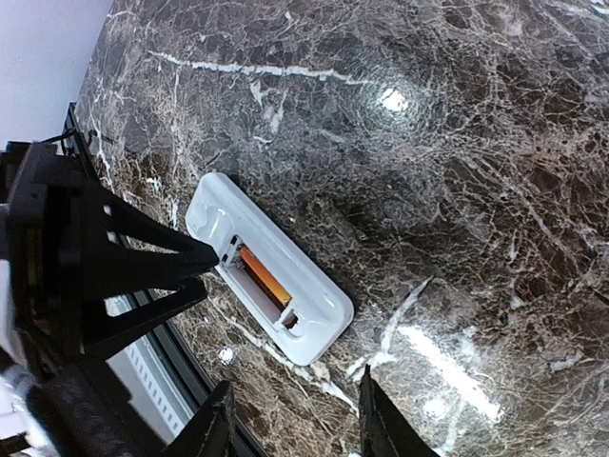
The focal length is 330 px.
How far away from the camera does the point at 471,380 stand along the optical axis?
0.12m

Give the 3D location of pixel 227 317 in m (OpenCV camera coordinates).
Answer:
(-0.048, 0.062, 0.222)

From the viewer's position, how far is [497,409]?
11.6 centimetres

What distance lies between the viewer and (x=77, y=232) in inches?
4.08

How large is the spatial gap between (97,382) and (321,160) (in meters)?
0.14

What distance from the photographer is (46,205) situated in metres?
0.08

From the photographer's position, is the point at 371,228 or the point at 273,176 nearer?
the point at 371,228

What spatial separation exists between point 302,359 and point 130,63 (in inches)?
14.73

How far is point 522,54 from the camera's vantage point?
0.345 ft

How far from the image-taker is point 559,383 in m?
0.10

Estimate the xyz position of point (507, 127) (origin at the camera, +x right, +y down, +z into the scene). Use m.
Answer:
(0.090, -0.044, 0.114)

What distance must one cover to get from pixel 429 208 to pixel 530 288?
0.189ft

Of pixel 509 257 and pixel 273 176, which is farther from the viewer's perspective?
pixel 273 176

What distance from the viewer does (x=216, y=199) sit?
0.642ft

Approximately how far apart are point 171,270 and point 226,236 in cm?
5.3

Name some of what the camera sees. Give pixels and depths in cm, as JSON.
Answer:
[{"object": "dark marble table", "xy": [495, 190], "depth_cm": 11.9}]

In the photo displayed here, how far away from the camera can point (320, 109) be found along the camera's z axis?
170 mm
